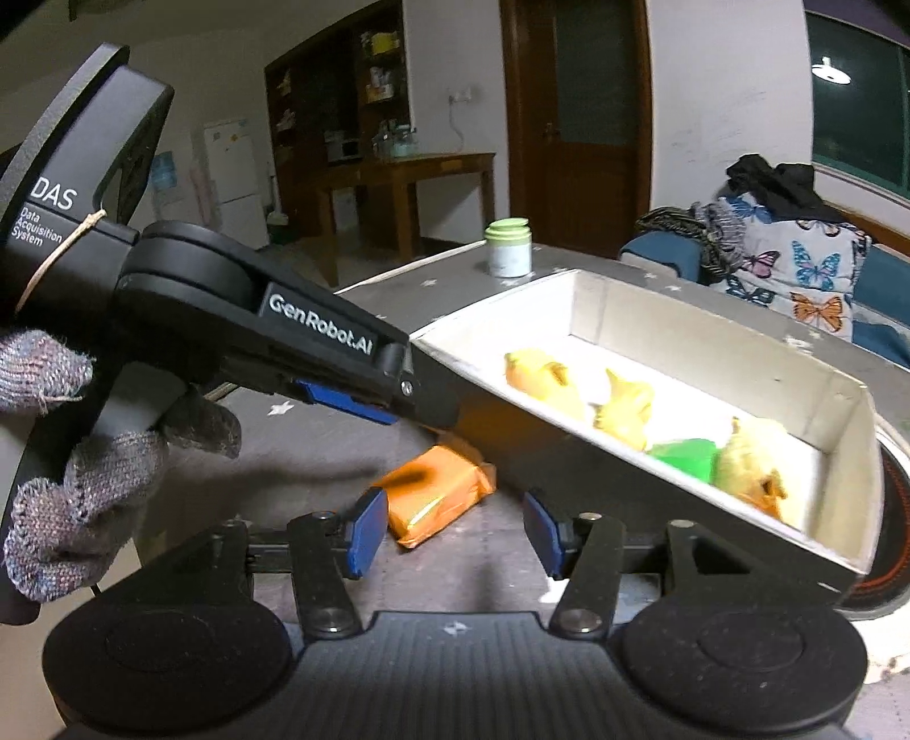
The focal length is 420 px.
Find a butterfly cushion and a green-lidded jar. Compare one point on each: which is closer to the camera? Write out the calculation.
Butterfly cushion: pixel (801, 268), depth ≈ 107.0 cm
Green-lidded jar: pixel (507, 237), depth ≈ 53.2 cm
Depths: 53.2 < 107.0
Closer to the camera: green-lidded jar
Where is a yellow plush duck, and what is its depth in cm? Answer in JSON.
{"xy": [624, 417], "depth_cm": 23.6}
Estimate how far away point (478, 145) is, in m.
2.252
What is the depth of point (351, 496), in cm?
25.1
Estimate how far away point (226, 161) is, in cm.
314.3
